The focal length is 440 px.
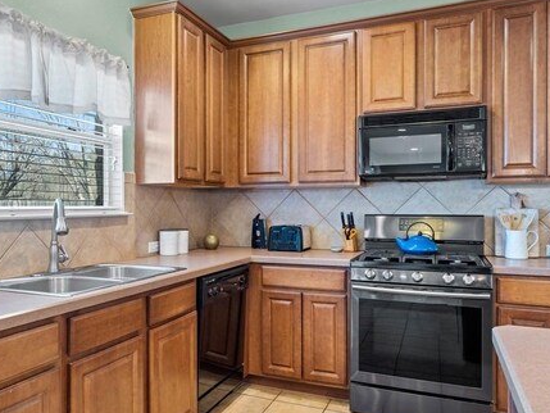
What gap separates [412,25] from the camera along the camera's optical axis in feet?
9.78

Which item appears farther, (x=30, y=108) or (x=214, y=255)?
(x=214, y=255)

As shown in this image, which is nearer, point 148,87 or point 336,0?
point 148,87

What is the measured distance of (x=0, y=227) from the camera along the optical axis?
6.36 feet

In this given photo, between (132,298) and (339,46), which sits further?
(339,46)

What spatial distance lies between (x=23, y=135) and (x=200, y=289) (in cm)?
118

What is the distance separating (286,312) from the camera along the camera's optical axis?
9.52 ft

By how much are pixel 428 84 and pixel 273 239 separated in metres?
1.48

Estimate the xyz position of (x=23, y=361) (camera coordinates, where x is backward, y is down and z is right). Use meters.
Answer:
(-1.35, 0.49, -0.80)

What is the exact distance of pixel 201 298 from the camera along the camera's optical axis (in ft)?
7.76

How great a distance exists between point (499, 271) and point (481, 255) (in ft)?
1.56

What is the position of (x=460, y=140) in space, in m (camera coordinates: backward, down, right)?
(-2.82, -0.40, 1.14)

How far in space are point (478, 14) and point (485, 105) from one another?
570 mm

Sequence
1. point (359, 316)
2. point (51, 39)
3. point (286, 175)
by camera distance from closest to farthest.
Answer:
point (51, 39), point (359, 316), point (286, 175)

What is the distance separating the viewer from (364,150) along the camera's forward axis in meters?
3.01

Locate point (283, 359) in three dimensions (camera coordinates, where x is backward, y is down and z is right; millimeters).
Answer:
(-2916, 1021, 57)

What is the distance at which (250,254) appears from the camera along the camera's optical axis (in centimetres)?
305

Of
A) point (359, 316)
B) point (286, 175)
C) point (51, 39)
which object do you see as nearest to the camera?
point (51, 39)

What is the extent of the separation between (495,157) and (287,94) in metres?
1.44

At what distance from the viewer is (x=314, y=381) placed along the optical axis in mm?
2855

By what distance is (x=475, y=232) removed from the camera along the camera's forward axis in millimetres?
3082

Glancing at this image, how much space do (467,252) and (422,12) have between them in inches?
62.7

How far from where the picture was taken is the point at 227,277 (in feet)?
8.64
